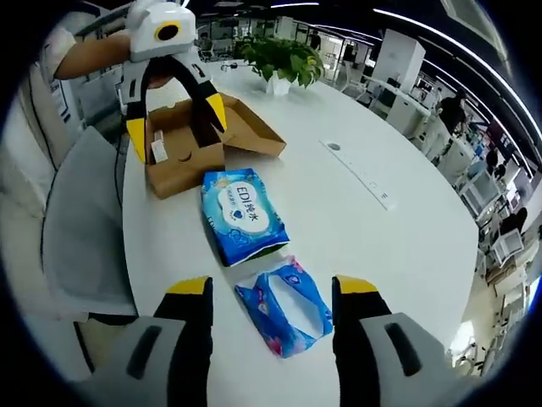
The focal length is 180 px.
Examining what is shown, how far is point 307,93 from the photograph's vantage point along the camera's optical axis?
2.661 feet

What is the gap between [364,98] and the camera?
7.406 feet

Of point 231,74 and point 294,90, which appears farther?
point 231,74

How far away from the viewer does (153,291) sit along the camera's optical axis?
0.219m

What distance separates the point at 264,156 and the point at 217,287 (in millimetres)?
323

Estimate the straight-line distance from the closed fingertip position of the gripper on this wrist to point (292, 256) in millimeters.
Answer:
135

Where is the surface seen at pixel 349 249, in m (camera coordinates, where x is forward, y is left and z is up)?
(0.311, -0.149, -0.095)

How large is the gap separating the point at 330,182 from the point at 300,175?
3.03 inches

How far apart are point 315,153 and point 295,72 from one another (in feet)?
1.339

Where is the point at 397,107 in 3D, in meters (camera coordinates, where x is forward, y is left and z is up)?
(2.082, -2.057, 1.523)

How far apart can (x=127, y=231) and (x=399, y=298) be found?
566 millimetres

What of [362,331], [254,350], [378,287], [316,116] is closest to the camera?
[362,331]

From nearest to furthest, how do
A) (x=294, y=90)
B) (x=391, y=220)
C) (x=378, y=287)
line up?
(x=378, y=287)
(x=391, y=220)
(x=294, y=90)

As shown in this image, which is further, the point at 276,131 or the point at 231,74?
the point at 231,74

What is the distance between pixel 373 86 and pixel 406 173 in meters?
4.602

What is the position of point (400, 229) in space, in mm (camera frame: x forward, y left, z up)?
(352, -318, -71)

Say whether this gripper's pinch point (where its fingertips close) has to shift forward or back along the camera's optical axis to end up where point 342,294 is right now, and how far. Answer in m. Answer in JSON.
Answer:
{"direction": "back", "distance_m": 0.043}

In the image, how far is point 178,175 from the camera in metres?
0.308

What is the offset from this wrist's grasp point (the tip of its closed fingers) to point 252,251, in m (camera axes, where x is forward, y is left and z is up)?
(0.116, 0.038, -0.017)

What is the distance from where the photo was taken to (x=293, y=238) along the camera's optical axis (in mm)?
314

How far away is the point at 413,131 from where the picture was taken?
2265 millimetres

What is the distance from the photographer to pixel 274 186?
0.384 meters

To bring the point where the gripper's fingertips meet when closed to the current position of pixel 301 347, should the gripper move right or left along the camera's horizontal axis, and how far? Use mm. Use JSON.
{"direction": "right", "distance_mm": 25}

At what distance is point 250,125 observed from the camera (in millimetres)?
492

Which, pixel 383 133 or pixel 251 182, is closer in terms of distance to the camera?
pixel 251 182

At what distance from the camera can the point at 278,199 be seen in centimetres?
36.3

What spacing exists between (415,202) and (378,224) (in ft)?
0.701
